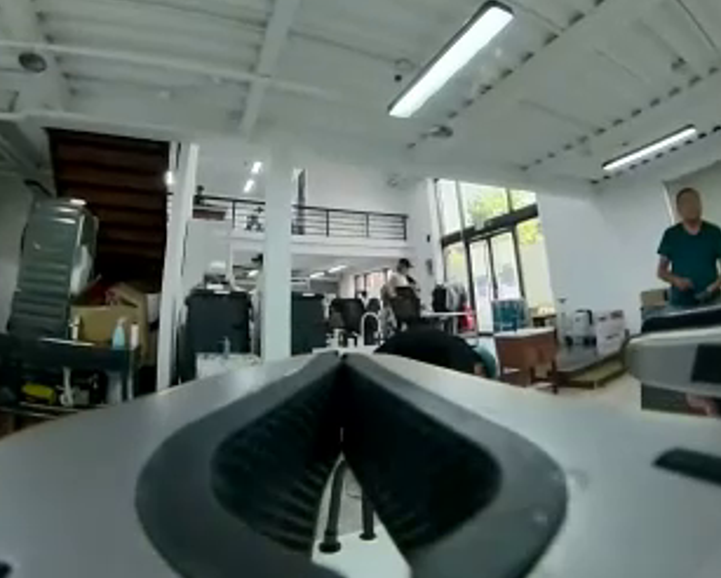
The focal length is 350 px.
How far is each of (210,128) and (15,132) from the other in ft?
6.848

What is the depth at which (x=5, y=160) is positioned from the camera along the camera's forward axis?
283.5cm

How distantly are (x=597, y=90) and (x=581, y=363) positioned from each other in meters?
3.490

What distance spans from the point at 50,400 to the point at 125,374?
72.8cm

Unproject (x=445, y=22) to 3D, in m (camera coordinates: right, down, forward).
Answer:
(0.593, -1.684, 1.832)

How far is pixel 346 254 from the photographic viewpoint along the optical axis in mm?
5413

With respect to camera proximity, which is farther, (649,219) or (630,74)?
(649,219)

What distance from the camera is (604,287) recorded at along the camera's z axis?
518.8 cm

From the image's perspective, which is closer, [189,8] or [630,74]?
[189,8]

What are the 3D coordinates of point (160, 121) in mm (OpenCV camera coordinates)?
(-1759, -1376, 2557)

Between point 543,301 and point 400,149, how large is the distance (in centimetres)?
372.7

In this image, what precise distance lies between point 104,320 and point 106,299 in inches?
13.68

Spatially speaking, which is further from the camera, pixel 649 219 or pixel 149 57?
pixel 649 219

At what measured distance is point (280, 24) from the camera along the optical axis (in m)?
1.606

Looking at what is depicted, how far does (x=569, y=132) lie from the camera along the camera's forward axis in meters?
3.499

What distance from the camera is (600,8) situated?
1.582m

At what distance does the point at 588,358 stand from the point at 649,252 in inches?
70.56

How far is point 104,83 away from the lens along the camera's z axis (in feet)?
7.128

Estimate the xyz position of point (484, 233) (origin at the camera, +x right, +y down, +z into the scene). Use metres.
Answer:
(2.085, -0.851, 5.767)

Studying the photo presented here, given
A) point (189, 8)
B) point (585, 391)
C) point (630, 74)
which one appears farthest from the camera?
point (585, 391)

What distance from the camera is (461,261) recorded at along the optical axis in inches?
243.61

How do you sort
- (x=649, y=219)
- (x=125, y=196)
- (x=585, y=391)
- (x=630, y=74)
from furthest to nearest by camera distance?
(x=649, y=219), (x=585, y=391), (x=125, y=196), (x=630, y=74)

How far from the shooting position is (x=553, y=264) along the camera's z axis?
227.24 inches
